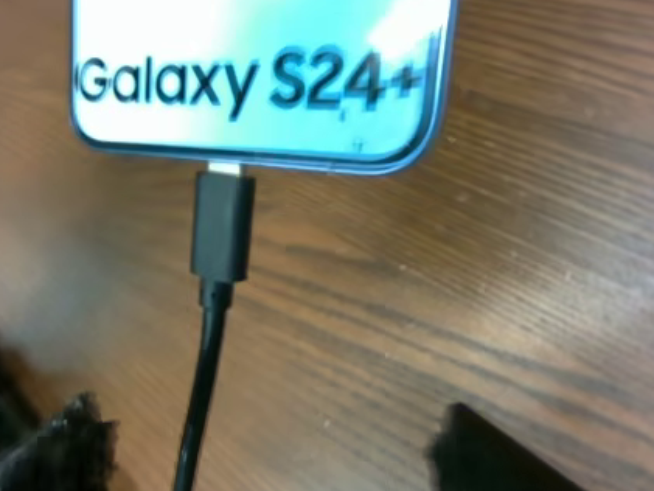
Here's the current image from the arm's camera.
Of the spot at (219, 5) and the spot at (606, 33), the lower depth value goes to the spot at (219, 5).
From the lens, the spot at (297, 320) is about 26.0 cm away.
The direct distance between the spot at (48, 302) and the spot at (514, 48) works out to 33.7 cm.
Relative to the spot at (275, 406), the spot at (48, 302) is further back by 9.4 cm.
Between the spot at (514, 48) and the spot at (196, 230), the lens is nearest to the spot at (196, 230).
Measured in 3D, the distance from the spot at (196, 230) to the spot at (606, 33) is 21.3 cm.
